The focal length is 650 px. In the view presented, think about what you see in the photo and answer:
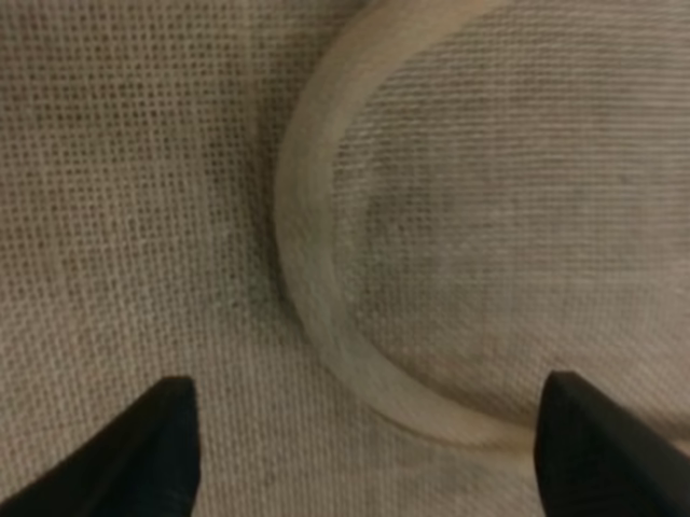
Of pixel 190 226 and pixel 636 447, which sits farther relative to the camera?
pixel 190 226

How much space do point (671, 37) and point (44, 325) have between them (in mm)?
180

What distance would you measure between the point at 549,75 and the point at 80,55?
0.116 metres

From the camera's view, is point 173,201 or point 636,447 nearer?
point 636,447

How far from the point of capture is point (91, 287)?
0.563 ft

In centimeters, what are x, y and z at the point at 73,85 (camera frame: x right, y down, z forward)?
(-6.6, -4.2, 15.6)

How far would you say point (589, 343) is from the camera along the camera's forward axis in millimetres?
193

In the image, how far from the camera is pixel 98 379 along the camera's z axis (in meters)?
0.180

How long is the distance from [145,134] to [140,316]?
0.048m

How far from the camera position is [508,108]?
17.1cm

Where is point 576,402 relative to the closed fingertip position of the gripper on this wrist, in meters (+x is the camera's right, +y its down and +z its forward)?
(0.033, -0.008, -0.017)

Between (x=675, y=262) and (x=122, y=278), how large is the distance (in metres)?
0.154

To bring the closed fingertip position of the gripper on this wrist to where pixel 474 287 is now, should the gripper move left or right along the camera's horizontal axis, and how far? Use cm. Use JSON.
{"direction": "right", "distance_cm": 3.1}

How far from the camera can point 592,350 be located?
7.65 inches

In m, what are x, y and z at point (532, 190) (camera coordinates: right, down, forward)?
(0.049, -0.020, 0.179)

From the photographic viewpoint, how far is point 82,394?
0.592ft

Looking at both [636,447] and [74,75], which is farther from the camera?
[74,75]

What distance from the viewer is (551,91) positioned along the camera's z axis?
6.76 inches

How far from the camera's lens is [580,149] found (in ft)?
0.581

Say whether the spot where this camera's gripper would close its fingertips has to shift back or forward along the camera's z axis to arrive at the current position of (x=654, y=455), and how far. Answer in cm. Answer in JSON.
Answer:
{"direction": "back", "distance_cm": 3.2}

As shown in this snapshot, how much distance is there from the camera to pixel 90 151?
0.161 meters

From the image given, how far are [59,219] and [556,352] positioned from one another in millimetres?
141

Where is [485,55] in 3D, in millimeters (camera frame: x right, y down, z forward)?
(34, -53, 166)

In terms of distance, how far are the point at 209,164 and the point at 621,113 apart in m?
0.109

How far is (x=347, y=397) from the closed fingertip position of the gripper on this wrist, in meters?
0.067
